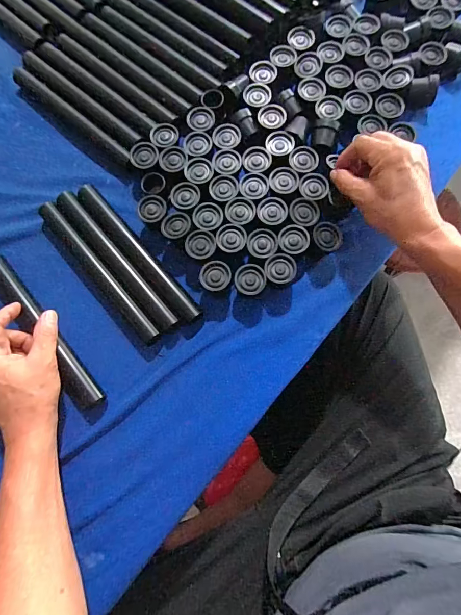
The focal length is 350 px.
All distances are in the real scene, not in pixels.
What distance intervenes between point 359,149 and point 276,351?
0.231 metres

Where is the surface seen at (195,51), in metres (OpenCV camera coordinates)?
(-0.047, -0.348, 0.473)

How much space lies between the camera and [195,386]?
397mm

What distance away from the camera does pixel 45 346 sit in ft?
1.189

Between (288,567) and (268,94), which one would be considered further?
(268,94)

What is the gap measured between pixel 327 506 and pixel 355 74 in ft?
1.769

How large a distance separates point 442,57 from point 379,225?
27.4 centimetres

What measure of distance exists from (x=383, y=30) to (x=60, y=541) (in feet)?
2.240

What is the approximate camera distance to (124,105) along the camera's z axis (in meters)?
0.460

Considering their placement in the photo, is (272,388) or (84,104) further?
(84,104)

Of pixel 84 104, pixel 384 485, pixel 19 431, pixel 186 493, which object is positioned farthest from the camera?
pixel 84 104

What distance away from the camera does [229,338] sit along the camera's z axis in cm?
40.8

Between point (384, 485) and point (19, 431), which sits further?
point (384, 485)

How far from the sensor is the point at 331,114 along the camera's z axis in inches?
17.11

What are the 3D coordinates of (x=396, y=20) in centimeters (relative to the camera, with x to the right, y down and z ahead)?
(21.7, -37.6, 45.7)

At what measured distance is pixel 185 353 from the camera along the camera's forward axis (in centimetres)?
40.0

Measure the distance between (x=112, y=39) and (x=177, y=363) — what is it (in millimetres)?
455

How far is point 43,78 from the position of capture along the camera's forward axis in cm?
48.0

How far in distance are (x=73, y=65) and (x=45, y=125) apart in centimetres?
9.1

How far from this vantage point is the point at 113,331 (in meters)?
0.405

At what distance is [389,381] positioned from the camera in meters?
0.468

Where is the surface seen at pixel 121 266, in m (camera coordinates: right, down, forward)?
(-0.130, -0.049, 0.413)

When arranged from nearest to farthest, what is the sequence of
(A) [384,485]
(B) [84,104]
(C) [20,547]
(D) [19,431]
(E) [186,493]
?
(C) [20,547]
(D) [19,431]
(E) [186,493]
(A) [384,485]
(B) [84,104]
